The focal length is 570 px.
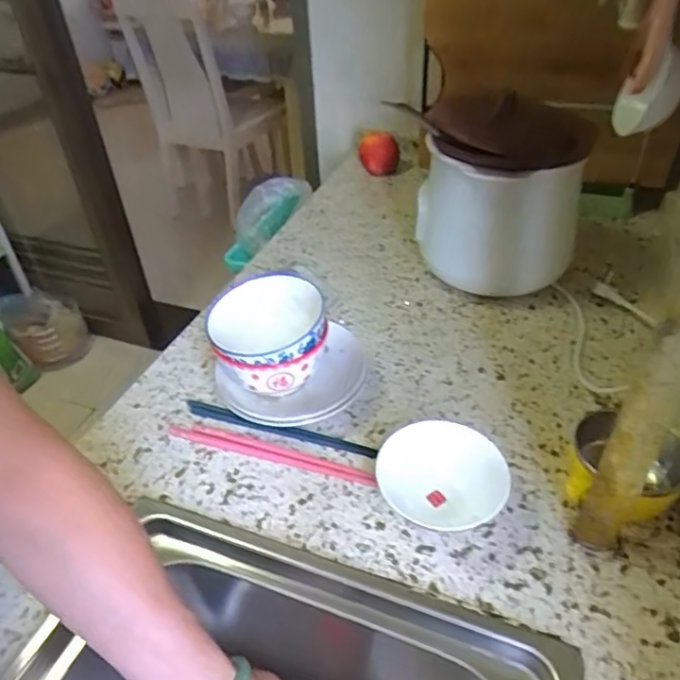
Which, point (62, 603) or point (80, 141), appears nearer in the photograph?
point (62, 603)

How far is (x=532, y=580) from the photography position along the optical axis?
47.0 cm

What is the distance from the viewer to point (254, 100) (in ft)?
8.58

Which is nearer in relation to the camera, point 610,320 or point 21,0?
point 610,320

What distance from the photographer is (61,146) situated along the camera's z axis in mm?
1505

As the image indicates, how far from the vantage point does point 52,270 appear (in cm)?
181.5

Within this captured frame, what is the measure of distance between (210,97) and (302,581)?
2.09 metres

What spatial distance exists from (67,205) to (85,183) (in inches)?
3.86

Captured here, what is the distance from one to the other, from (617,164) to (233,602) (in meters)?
0.80

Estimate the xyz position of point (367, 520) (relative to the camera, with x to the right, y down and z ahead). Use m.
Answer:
(0.025, 0.165, 0.519)

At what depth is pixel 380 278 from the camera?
32.69 inches

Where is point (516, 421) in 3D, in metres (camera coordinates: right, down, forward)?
(0.186, 0.086, 0.600)

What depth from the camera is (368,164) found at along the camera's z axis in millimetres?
1105

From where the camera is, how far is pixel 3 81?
1.42 metres

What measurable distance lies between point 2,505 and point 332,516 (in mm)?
278

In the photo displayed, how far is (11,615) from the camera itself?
0.46m

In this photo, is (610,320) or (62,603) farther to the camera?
(610,320)

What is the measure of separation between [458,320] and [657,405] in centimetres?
38.5

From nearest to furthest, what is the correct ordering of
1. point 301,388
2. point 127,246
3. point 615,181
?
point 301,388, point 615,181, point 127,246

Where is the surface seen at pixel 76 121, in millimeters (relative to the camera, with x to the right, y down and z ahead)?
(-679, -564, 1465)

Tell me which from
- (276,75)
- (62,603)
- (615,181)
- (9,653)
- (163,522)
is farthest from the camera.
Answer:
(276,75)

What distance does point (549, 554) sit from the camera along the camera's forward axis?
1.593 feet

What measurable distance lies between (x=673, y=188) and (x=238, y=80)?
2.21 meters
